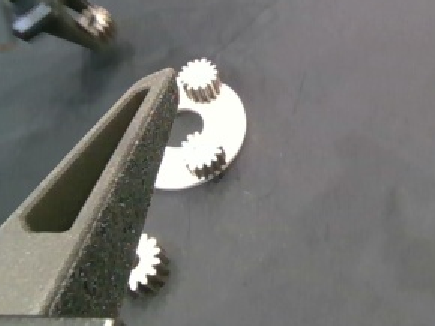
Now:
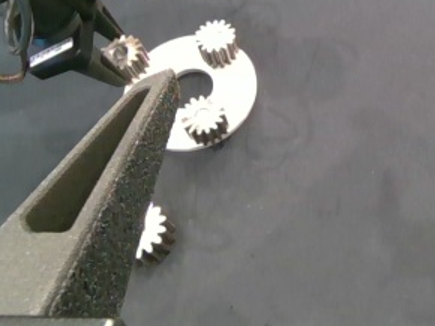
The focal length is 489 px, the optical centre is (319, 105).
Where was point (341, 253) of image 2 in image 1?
[331, 279]
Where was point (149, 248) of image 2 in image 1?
[144, 281]
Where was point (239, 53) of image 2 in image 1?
[223, 88]
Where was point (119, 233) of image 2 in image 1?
on the gripper
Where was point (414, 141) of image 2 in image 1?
[399, 167]
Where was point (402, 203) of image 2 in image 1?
[389, 228]
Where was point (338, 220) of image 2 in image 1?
[327, 246]
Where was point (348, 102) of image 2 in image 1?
[335, 131]
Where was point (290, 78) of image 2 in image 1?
[278, 110]
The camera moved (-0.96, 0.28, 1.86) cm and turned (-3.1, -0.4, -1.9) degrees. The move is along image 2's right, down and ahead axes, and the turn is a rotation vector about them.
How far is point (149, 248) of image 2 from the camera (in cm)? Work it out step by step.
In image 1: (144, 281)
Lens distortion: small
Without the rotation = (144, 281) rotated by (3.1, 0.4, 1.9) degrees = (146, 246)
Parallax in x = 146 - 149 = -3 px, too small to triangulate
Depth ~ 41.4 cm
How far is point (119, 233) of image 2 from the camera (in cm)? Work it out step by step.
In image 1: it moves with the camera, so can't triangulate
Depth ~ 8.8 cm
